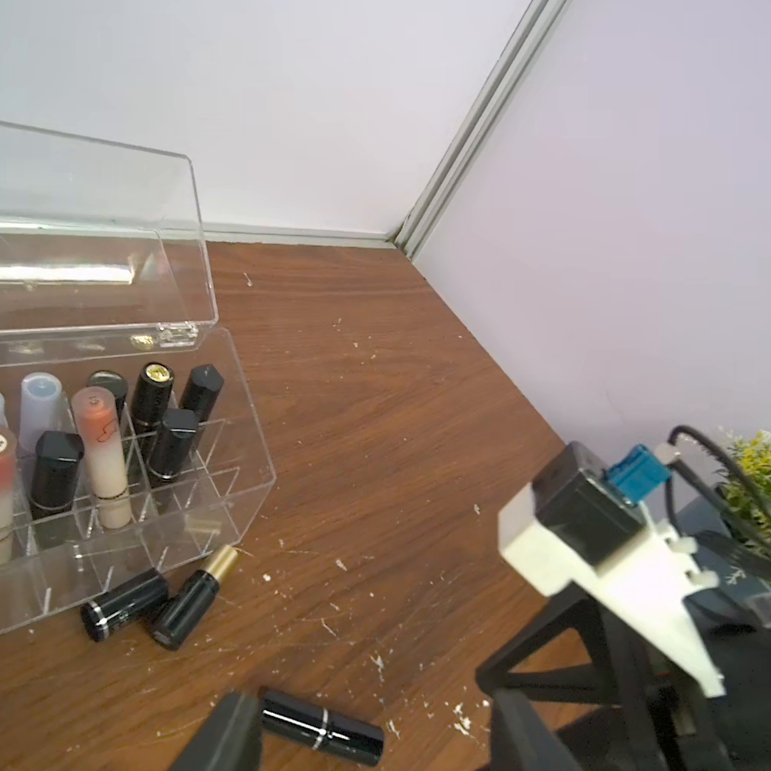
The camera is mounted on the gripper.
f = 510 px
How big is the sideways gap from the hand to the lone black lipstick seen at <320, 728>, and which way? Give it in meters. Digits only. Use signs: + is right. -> -0.027
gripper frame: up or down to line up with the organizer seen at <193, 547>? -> down
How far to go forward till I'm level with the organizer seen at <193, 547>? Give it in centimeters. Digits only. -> 18.3
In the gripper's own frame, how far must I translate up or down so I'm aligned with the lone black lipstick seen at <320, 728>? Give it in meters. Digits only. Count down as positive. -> 0.183
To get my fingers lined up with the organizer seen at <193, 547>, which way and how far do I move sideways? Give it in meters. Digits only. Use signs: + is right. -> -0.107
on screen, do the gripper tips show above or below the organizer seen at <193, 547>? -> below
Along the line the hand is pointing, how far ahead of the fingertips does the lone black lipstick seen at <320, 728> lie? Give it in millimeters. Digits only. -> 116
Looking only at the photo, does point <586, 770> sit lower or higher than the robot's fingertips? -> lower
